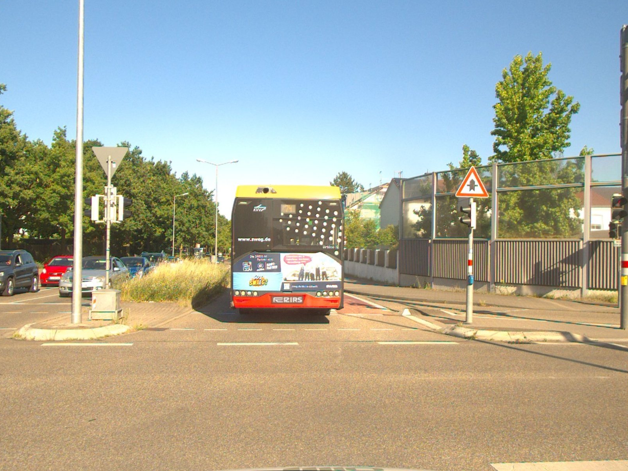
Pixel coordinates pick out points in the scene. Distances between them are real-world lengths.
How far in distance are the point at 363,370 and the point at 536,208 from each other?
71.9 ft

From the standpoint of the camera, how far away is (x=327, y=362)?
951 cm

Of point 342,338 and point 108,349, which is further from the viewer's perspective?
point 342,338

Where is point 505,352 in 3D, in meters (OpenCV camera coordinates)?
(3.24, 1.88, 10.80)

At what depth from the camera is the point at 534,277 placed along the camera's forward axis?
85.6 feet

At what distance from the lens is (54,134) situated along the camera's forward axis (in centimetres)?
6346

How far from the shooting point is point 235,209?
13766 mm

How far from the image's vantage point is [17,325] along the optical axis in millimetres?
14312

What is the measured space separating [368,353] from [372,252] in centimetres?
3276

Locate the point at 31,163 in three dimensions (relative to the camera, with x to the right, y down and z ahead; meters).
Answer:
(-23.11, -5.58, 51.39)

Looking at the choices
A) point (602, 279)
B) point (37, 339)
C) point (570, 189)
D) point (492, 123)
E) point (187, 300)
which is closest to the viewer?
point (37, 339)

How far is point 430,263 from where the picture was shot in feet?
102

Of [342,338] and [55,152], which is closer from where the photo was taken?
[342,338]

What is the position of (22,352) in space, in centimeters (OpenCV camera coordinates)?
(-469, 180, 1012)

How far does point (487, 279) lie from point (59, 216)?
38.0 meters

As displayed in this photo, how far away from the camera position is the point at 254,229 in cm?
1369

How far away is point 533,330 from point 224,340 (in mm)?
6865

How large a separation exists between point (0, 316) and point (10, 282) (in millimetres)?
7569

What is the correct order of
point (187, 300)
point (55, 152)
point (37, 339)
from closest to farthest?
point (37, 339) → point (187, 300) → point (55, 152)

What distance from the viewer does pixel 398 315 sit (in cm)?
1840

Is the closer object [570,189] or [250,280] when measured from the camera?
[250,280]

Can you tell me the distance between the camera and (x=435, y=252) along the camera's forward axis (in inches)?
1210

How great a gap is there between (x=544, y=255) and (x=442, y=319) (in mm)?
10777
